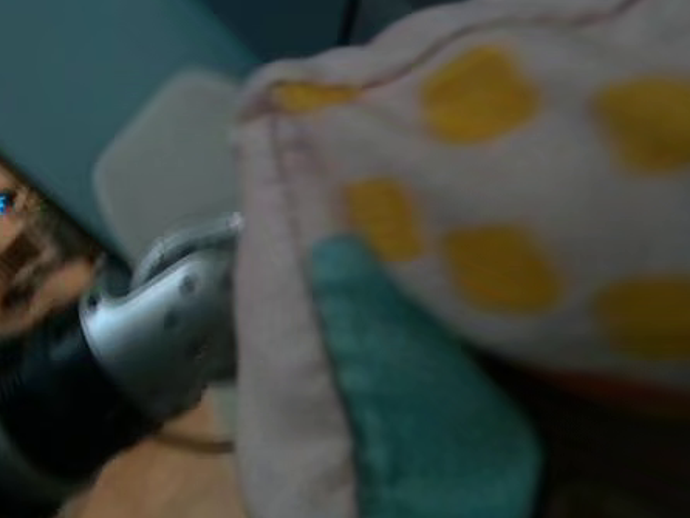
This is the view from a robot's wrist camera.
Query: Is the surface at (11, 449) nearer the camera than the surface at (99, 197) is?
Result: yes
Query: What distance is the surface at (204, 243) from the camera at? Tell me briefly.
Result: Roughly 24.0 centimetres from the viewpoint.
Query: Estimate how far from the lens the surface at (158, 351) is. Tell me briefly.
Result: About 22.5 centimetres.
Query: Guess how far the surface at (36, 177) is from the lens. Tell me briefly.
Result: 96.4 centimetres from the camera.
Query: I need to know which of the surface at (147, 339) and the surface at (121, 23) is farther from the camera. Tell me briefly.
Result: The surface at (121, 23) is further.
